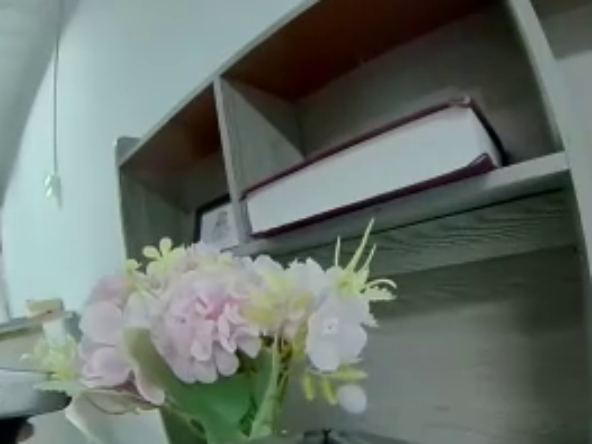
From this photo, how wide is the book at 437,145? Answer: 0.048m.
